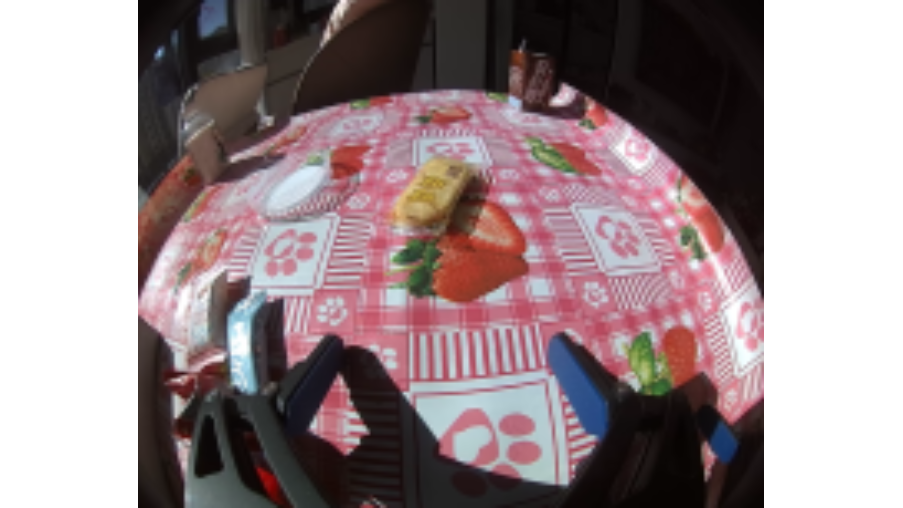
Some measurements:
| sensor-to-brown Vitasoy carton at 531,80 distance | 0.224m |
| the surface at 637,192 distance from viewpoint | 0.152m |
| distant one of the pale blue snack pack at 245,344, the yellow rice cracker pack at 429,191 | The yellow rice cracker pack |
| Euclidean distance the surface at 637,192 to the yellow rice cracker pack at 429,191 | 0.179m |
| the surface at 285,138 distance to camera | 0.234m |
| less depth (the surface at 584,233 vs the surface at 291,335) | The surface at 291,335 |
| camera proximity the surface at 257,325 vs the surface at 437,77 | The surface at 257,325 |
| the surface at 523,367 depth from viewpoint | 0.080m |
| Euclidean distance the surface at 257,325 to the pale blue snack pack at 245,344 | 0.011m |
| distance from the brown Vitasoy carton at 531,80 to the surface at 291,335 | 0.345m |
